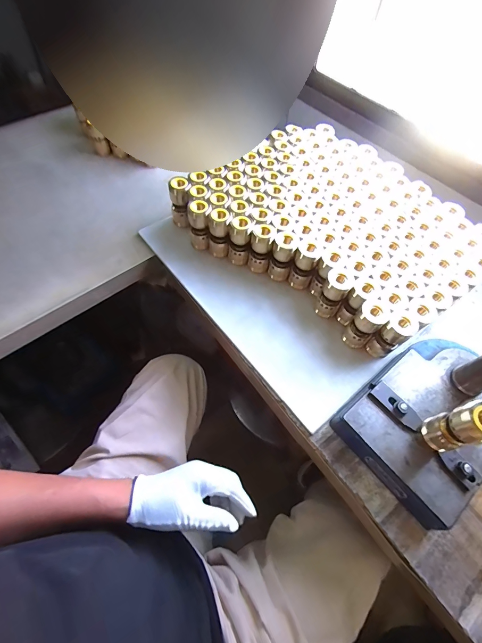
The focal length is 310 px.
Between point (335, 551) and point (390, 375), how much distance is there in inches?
12.41

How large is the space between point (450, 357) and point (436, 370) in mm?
36

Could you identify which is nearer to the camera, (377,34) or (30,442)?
(377,34)

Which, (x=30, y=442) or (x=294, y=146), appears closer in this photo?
(x=294, y=146)

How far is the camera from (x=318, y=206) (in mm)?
577

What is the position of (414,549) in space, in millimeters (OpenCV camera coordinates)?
(225, 294, 405)

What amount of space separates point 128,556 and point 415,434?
1.265 feet

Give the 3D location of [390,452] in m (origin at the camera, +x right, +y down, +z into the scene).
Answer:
(0.196, 0.172, 0.412)

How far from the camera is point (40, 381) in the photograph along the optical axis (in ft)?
3.979

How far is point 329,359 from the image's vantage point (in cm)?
51.9

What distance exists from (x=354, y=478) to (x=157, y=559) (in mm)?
275

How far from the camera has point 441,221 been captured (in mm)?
571

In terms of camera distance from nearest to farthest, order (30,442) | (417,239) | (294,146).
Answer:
(417,239) < (294,146) < (30,442)

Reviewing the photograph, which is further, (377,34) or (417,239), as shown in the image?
(377,34)

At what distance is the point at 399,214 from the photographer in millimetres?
577

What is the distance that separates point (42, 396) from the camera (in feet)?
3.956

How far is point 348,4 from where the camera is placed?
0.639 m

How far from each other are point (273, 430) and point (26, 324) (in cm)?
88.6

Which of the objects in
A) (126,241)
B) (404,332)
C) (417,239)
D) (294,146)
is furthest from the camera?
(294,146)

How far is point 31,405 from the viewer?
117.8 centimetres

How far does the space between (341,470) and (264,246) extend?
0.371m

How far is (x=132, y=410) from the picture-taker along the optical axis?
570 mm

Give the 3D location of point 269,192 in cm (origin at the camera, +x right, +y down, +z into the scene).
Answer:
(5.5, -24.4, 59.2)
